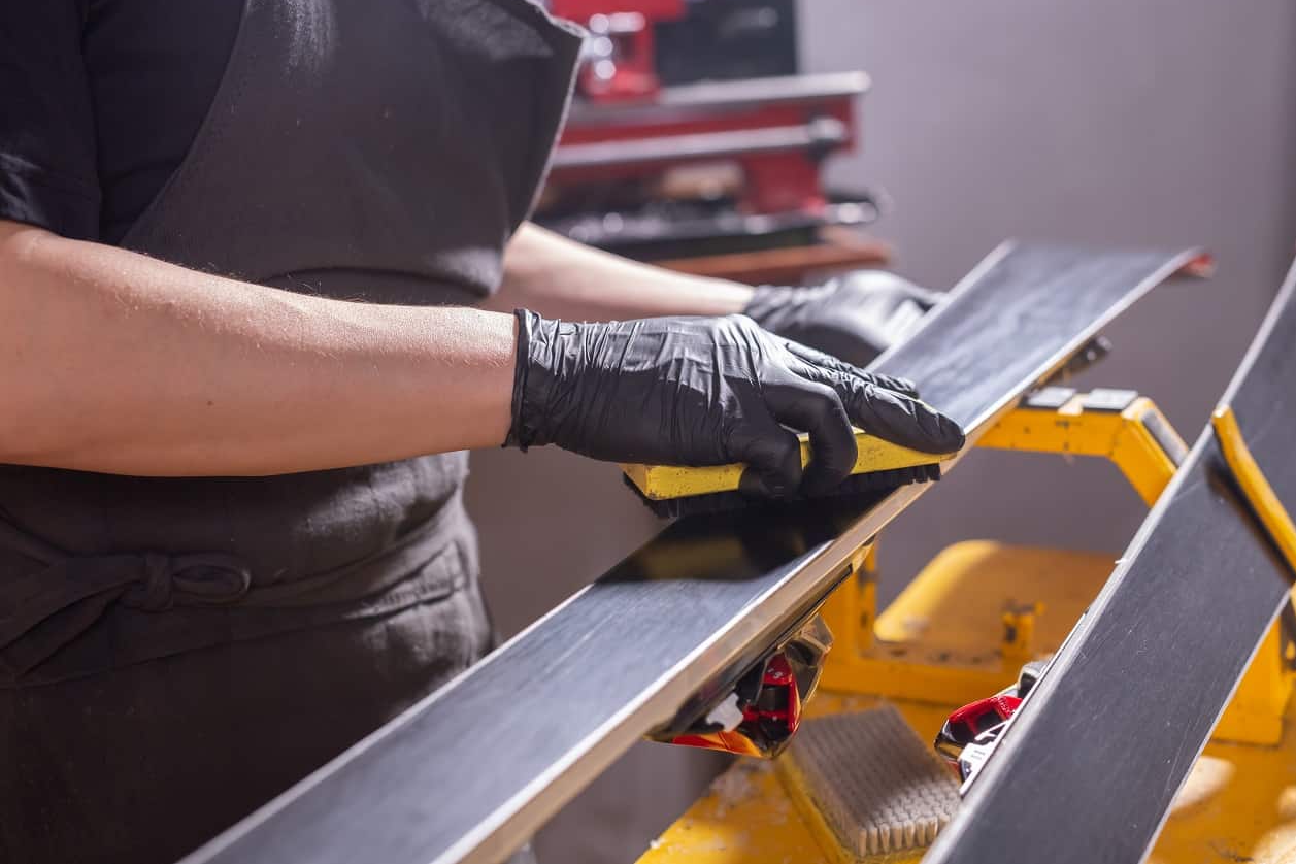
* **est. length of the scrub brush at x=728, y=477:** 0.144m
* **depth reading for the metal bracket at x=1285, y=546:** 0.901m
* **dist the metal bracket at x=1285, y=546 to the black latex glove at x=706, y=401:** 0.324m
